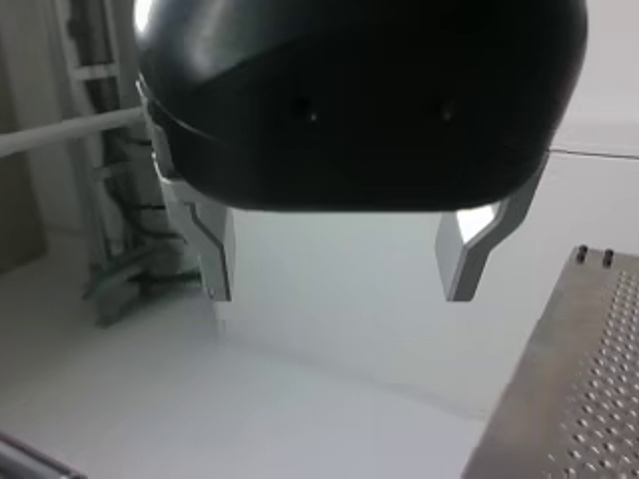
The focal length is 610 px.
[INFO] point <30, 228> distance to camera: 250 cm
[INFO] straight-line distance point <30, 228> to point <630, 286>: 238 cm
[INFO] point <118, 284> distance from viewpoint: 200 cm
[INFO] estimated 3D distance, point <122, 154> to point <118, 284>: 43 cm
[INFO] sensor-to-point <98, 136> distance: 187 cm
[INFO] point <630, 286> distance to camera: 69 cm
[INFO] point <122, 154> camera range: 194 cm
